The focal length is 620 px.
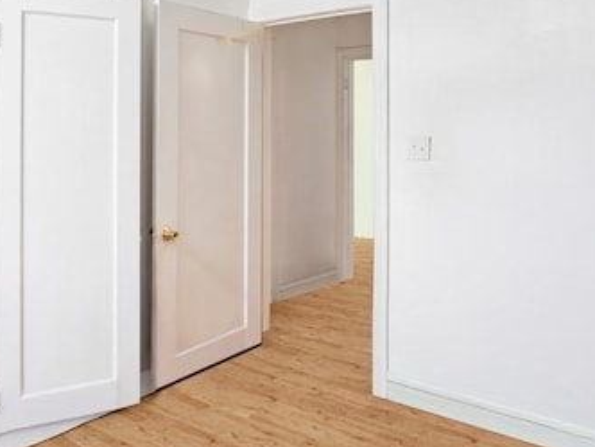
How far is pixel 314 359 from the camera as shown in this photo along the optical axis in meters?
3.98

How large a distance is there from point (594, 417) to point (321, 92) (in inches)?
144

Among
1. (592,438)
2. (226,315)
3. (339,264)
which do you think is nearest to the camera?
(592,438)

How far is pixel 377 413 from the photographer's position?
3242 mm

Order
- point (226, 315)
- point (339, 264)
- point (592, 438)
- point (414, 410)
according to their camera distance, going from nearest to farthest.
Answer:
1. point (592, 438)
2. point (414, 410)
3. point (226, 315)
4. point (339, 264)

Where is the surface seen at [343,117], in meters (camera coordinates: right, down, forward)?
(0.44, -1.02, 5.89)

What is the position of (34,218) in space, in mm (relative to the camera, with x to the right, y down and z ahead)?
(-1194, -30, 2857)

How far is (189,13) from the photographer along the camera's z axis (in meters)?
3.37

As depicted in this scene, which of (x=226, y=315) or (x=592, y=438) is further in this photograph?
(x=226, y=315)

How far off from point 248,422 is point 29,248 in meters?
1.33

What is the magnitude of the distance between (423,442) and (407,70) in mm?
1801

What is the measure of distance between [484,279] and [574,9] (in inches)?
51.0

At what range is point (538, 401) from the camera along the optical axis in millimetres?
2937

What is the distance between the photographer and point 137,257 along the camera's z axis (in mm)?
3213

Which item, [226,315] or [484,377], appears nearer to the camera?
[484,377]

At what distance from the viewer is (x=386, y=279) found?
335cm

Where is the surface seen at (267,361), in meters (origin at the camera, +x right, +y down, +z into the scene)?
(-0.18, 0.84, 3.94)

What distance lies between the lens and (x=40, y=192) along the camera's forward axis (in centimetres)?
286

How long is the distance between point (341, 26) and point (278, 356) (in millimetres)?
3187

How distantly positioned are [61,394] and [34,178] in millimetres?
1023

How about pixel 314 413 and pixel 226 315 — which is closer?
pixel 314 413

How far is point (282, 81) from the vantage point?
5.20 metres

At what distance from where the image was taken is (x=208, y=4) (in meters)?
3.64
